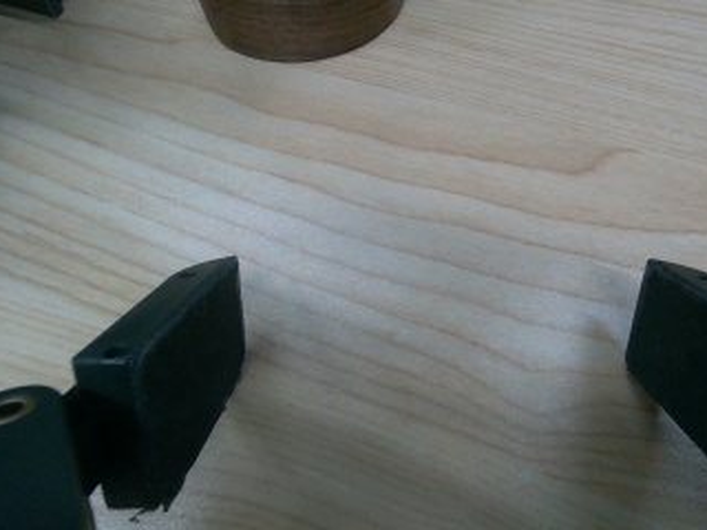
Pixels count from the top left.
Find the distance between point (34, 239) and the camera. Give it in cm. 12.1 cm.
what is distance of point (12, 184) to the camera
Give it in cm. 13.0 cm.
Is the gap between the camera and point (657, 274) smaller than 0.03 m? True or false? False.
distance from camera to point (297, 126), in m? 0.132 m.
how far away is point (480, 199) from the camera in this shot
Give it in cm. 11.8 cm.
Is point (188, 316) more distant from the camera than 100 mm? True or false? False.
